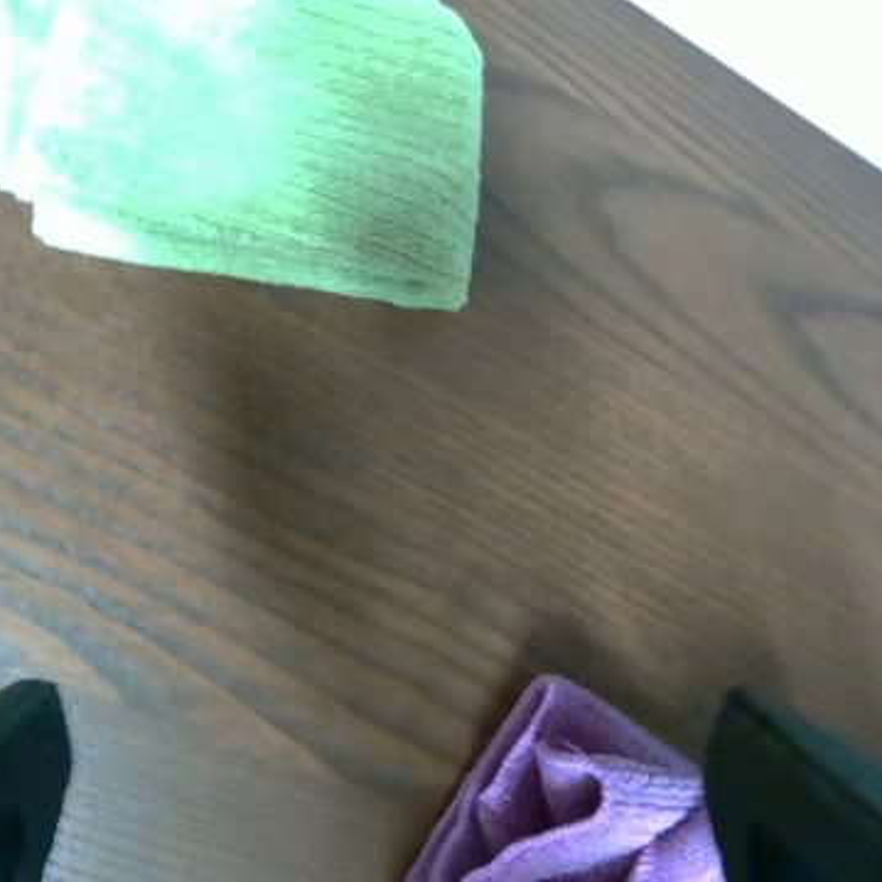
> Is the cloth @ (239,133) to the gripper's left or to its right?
Left
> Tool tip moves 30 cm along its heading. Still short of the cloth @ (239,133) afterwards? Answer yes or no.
No
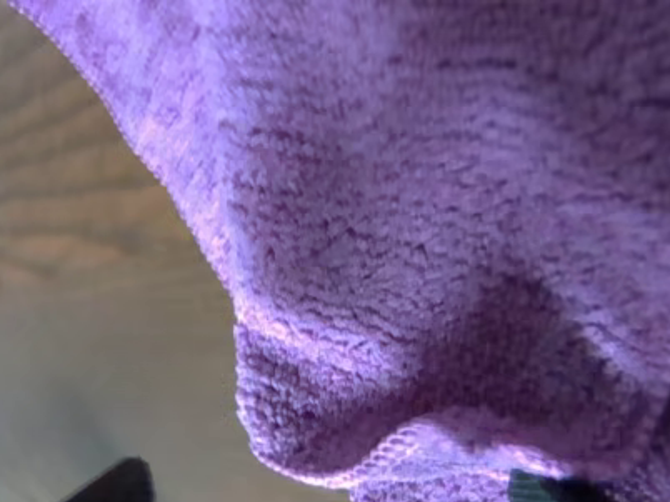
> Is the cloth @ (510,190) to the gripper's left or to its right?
Right
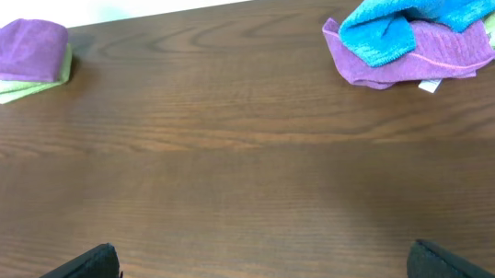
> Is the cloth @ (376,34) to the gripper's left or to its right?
Right
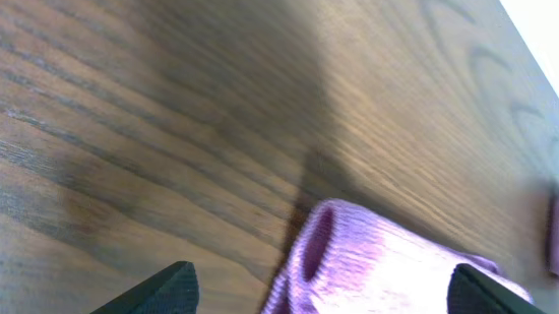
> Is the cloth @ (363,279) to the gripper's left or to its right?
Right
